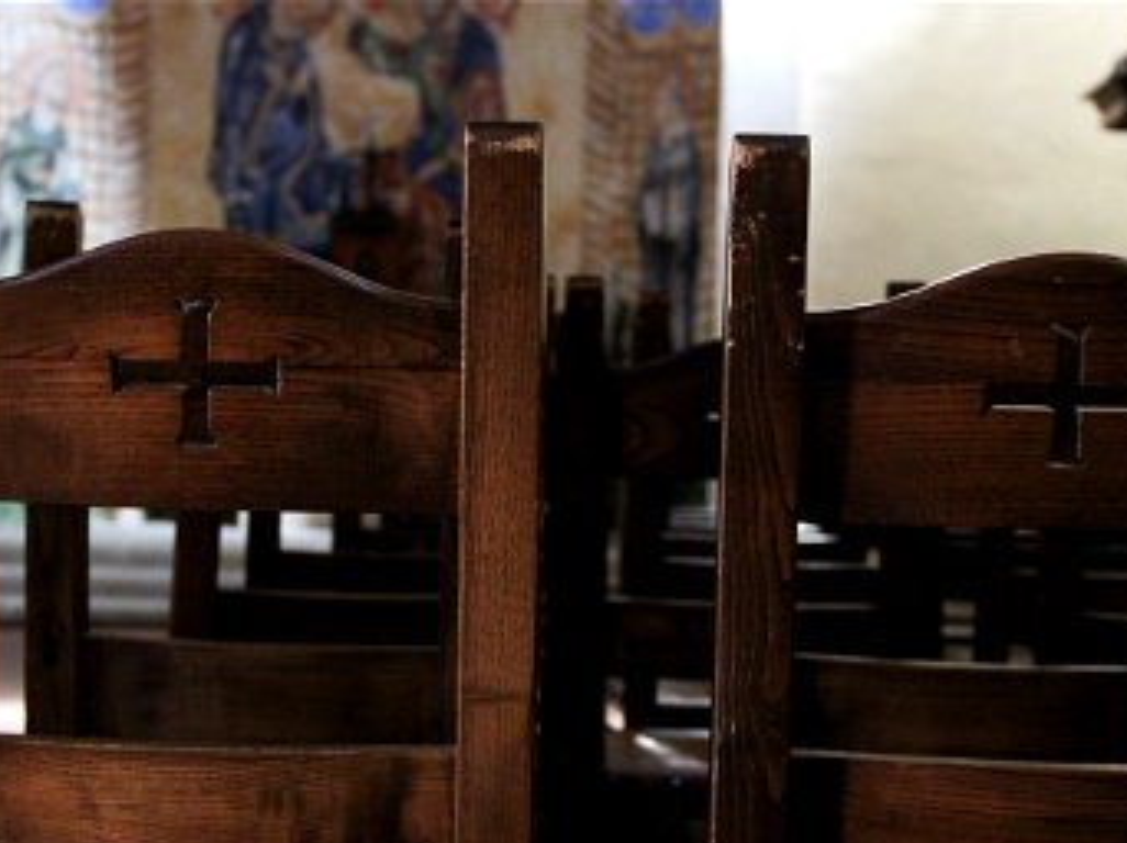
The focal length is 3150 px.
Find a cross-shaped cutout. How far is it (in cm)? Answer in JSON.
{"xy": [196, 373], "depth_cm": 209.4}
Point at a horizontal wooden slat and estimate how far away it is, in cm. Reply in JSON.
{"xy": [248, 324], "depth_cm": 208.3}
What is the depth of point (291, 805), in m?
2.123
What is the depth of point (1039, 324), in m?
2.061
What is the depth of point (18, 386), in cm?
210.2
